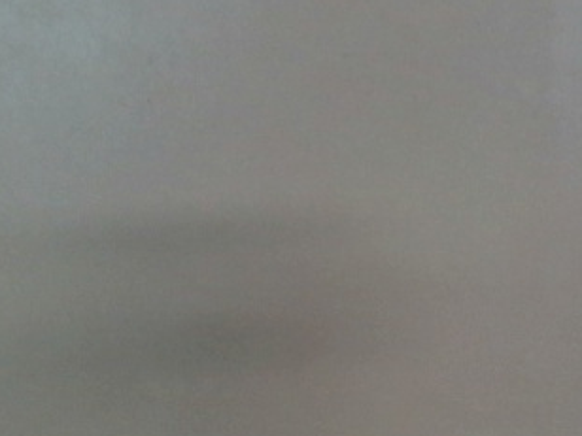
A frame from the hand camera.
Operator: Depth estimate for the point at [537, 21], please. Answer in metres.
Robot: It's roughly 0.53 metres from the lens.
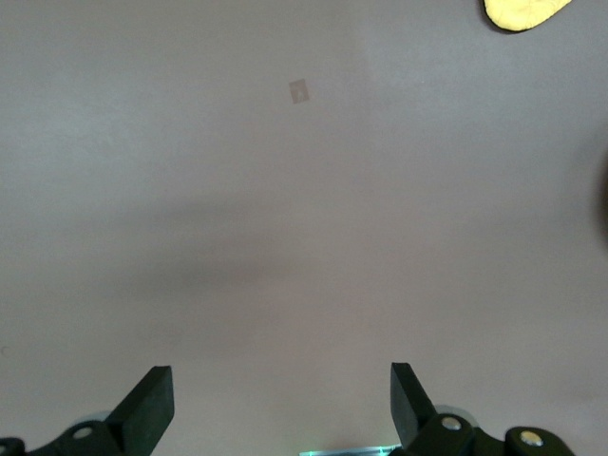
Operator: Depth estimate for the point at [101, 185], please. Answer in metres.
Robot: It's roughly 0.56 metres from the lens.
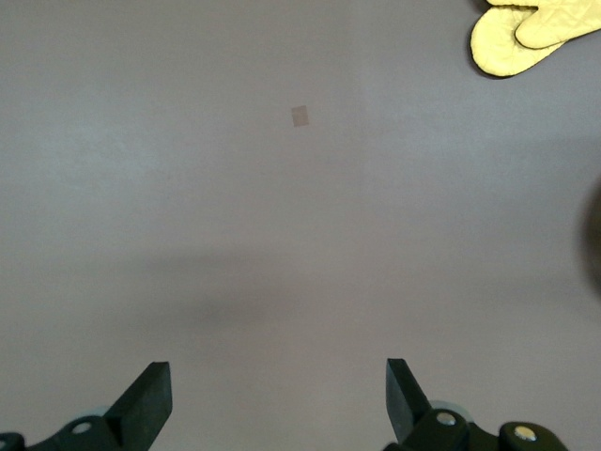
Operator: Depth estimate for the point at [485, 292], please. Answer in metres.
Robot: It's roughly 0.58 metres from the lens.
